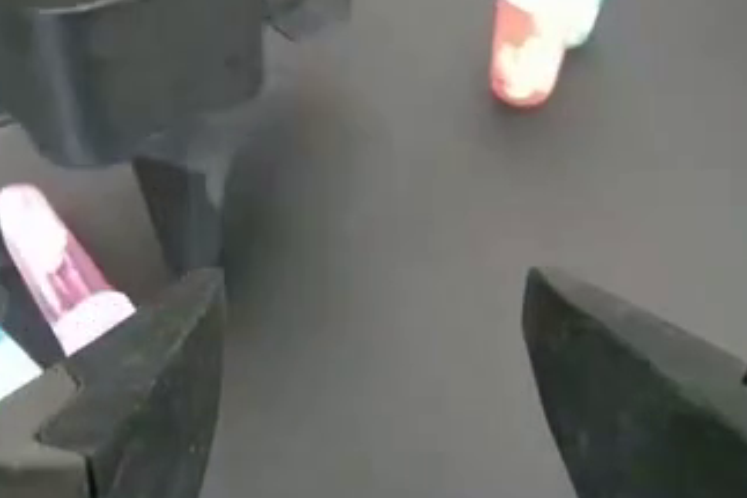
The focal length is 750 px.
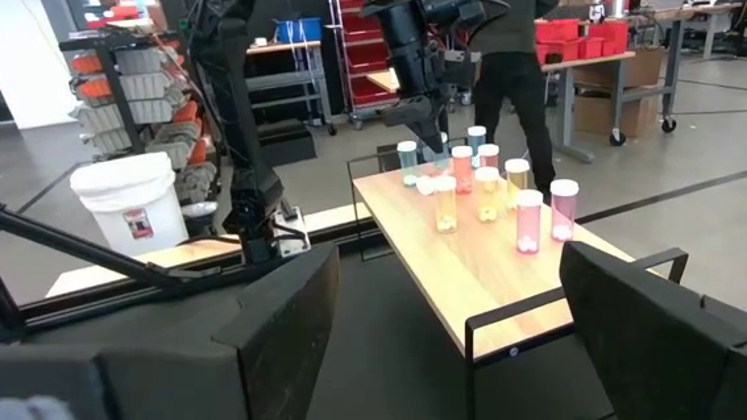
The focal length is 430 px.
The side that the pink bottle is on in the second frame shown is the right.
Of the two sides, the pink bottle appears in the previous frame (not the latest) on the left.
